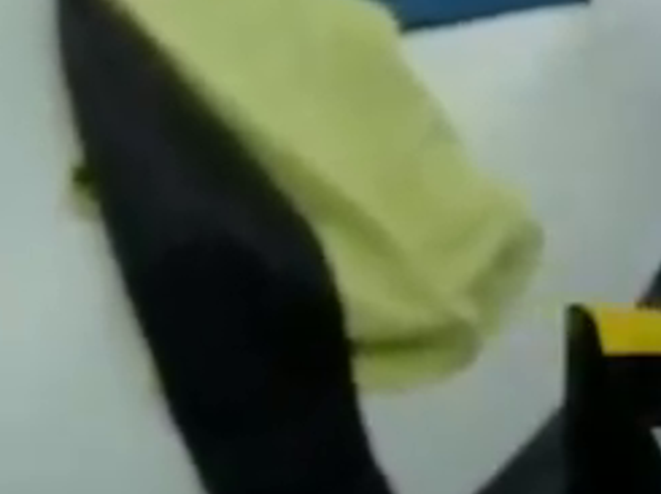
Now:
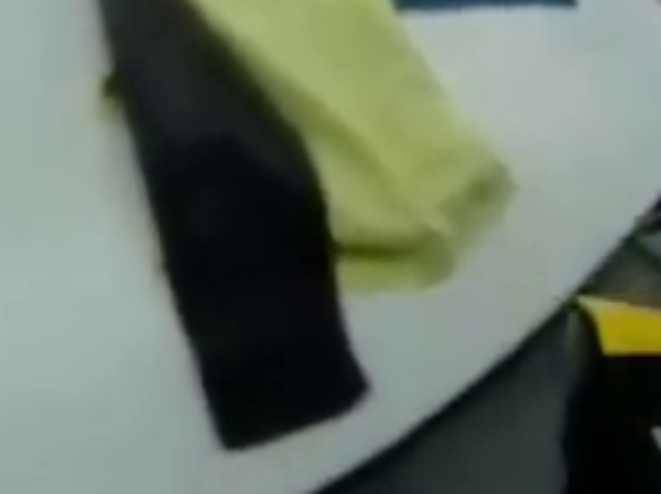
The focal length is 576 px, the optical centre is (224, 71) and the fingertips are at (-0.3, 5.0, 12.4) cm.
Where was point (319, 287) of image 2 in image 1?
[337, 392]
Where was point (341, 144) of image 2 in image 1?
[349, 223]
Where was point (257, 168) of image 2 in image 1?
[257, 260]
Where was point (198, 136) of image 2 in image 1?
[185, 229]
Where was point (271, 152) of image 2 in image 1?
[271, 241]
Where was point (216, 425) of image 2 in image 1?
out of view
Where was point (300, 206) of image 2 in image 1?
[311, 303]
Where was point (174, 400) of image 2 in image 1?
out of view
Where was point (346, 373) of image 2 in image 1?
[369, 483]
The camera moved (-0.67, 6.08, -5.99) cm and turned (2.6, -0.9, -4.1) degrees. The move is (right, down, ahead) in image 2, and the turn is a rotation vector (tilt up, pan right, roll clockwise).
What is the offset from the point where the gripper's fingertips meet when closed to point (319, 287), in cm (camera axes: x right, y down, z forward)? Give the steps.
Match in image 1: (337, 392)
Lens distortion: too large to triangulate
Depth by eye ≈ 31.8 cm
Right of the camera ≈ 5.6 cm
Down from the camera ≈ 12.7 cm
From the fingertips = (right, down, depth) − fingertips = (5.6, 12.7, 31.8) − (-0.3, 5.0, 12.4) = (5.9, 7.7, 19.4) cm
Would closing now pinch that exact spot? no
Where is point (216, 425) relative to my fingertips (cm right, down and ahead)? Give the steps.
Match in image 1: out of view, so can't triangulate
Depth by eye ≈ 25.4 cm
Right of the camera ≈ -0.4 cm
Down from the camera ≈ 18.1 cm
From the fingertips = (right, down, depth) − fingertips = (-0.4, 18.1, 25.4) − (-0.3, 5.0, 12.4) = (-0.1, 13.1, 13.0) cm
Would closing now pinch that exact spot? no
